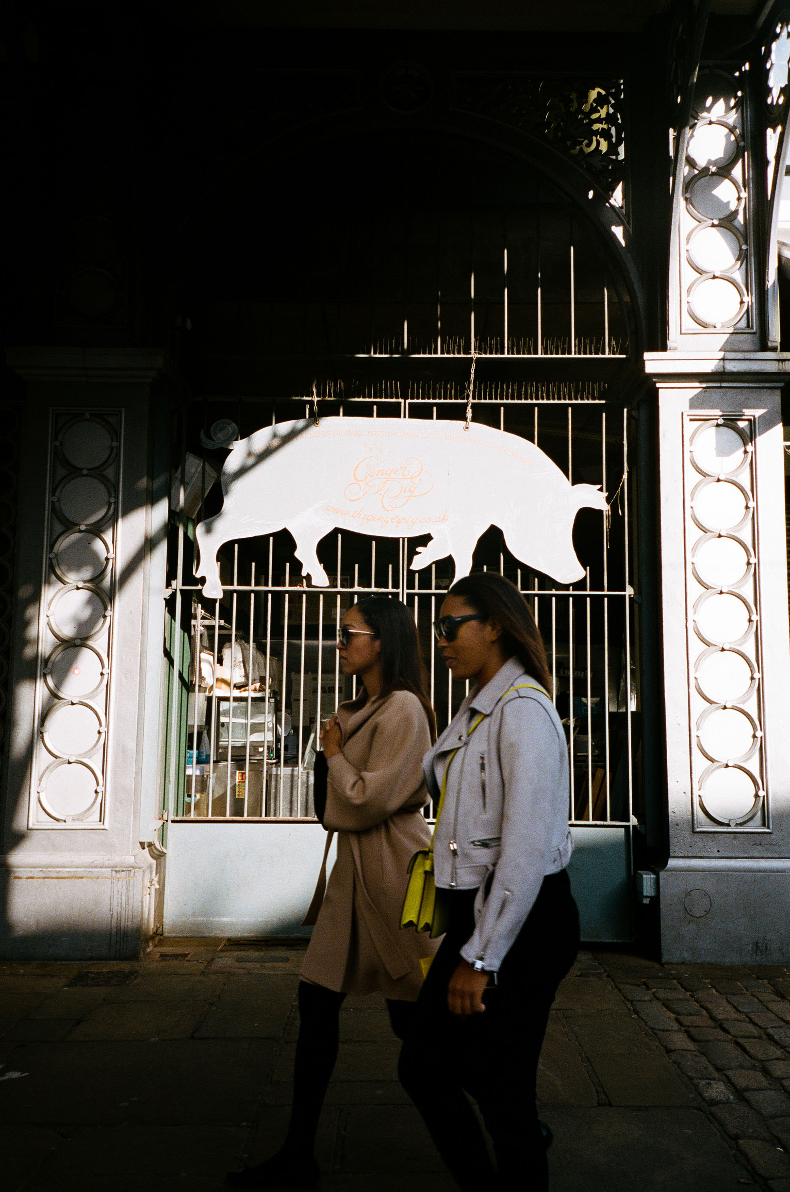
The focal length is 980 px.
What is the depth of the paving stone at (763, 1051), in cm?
414.8
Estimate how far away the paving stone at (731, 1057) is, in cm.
406.6
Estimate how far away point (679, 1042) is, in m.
4.26
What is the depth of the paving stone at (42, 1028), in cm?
434.4
